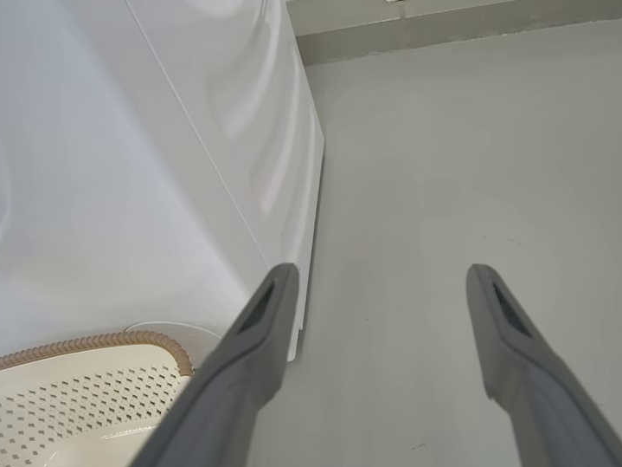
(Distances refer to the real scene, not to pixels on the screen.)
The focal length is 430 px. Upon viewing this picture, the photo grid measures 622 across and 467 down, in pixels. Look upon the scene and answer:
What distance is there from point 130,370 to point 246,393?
0.414m

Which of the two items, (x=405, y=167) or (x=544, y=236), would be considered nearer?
(x=544, y=236)

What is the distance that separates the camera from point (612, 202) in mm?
520

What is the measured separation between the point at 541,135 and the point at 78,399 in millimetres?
723

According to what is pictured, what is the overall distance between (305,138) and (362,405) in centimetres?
39.1

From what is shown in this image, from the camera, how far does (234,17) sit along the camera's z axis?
426 millimetres

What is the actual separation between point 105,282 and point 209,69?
19.8 cm

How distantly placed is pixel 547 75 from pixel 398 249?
0.497 m

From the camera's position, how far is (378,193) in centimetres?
66.1

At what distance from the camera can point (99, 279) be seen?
380mm

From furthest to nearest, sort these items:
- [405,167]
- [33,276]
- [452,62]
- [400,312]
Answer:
[452,62]
[405,167]
[400,312]
[33,276]

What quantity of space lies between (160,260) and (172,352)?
0.282ft

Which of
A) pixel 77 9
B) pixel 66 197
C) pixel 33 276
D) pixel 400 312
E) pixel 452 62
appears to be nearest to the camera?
pixel 77 9

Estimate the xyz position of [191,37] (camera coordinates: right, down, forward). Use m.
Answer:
(-0.088, -0.145, 0.332)

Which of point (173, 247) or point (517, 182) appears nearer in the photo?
point (173, 247)

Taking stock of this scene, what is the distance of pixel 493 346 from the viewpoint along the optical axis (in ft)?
0.276

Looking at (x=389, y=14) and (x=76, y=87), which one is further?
(x=389, y=14)

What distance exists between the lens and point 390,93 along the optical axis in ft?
2.807

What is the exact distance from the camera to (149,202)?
1.003ft

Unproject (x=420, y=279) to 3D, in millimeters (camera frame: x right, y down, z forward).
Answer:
(140, 59, 528)

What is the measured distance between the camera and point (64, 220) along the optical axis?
32.8 centimetres

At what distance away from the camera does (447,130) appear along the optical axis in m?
0.725

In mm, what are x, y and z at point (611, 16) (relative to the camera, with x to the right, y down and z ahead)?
(646, -471, 838)
